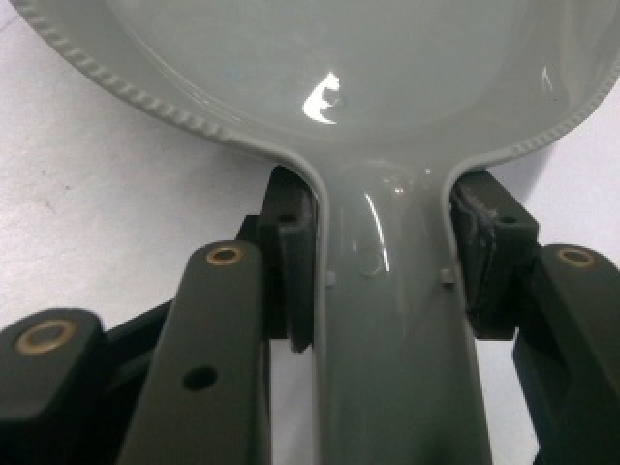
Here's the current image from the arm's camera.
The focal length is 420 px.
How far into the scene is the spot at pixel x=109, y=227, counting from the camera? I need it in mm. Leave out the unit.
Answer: 118
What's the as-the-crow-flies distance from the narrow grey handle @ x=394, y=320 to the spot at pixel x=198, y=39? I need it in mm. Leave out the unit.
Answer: 88
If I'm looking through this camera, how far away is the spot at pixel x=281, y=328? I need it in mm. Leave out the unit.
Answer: 85
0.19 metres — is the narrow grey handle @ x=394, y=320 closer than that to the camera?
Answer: yep
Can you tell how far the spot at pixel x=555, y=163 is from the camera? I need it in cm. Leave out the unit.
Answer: 14.0
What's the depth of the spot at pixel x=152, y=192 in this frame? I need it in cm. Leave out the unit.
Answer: 12.2
